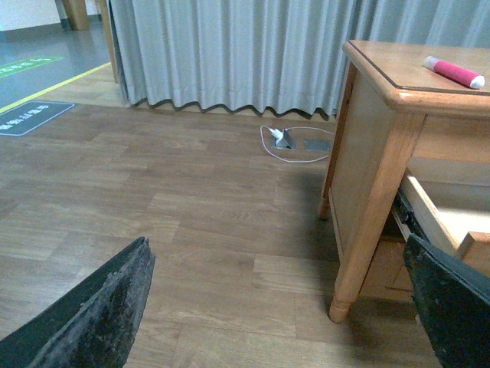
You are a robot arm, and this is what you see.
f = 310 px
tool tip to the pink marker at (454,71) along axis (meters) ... 0.347
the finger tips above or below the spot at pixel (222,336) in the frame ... above
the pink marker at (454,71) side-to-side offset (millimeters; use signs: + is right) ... 270
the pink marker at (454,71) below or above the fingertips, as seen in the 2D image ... above
